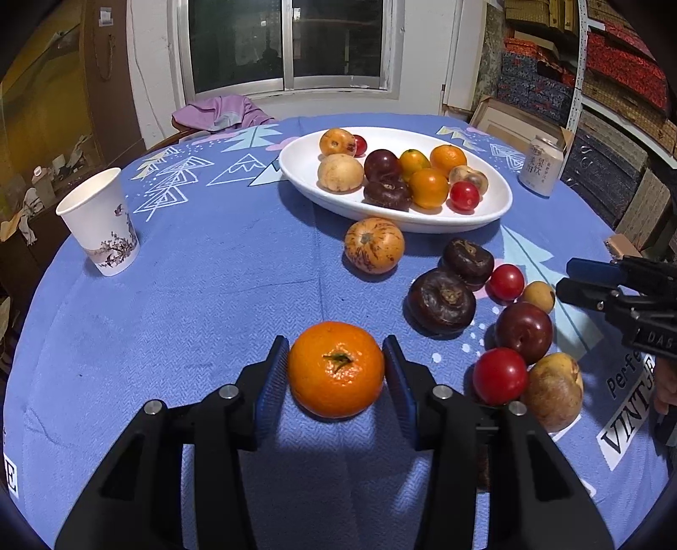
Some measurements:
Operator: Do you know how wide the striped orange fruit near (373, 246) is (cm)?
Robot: 4.0 centimetres.
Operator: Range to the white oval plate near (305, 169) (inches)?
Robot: 10.7 inches.
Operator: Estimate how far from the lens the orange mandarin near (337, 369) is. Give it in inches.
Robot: 3.8 inches.
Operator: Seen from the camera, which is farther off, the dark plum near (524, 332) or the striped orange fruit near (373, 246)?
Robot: The striped orange fruit.
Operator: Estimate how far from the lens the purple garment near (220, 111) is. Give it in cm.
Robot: 79.8 centimetres.
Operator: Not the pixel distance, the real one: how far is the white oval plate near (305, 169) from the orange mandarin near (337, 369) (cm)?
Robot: 23.6 centimetres.
